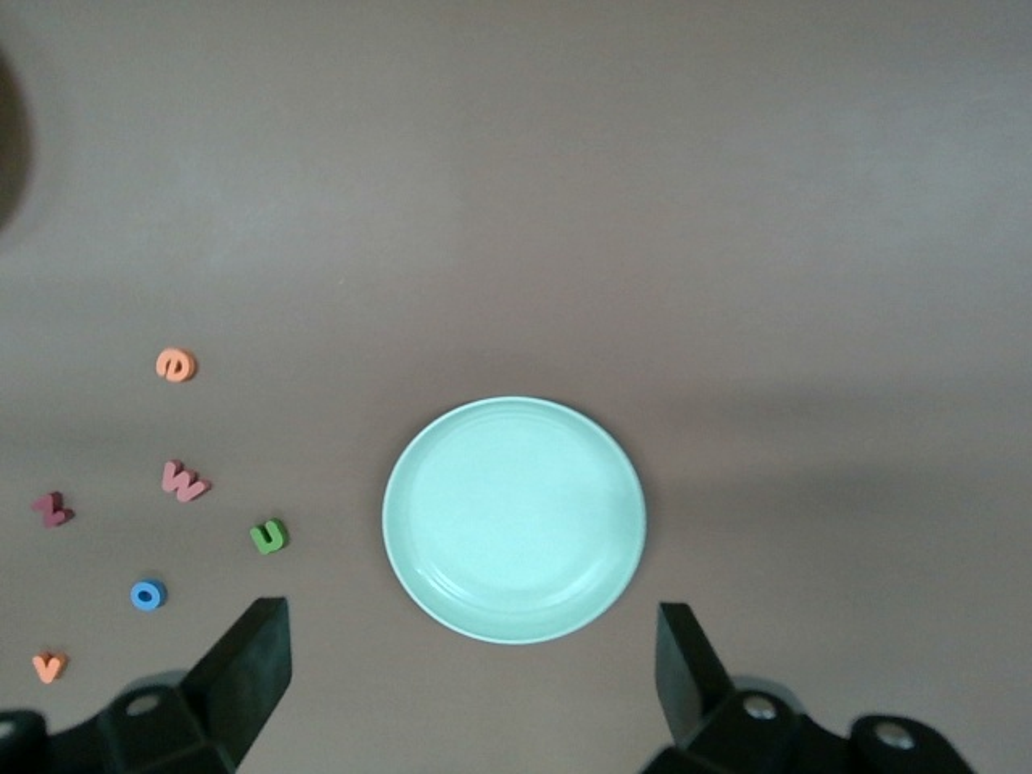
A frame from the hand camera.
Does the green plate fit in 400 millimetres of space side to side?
yes
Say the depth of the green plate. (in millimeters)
496
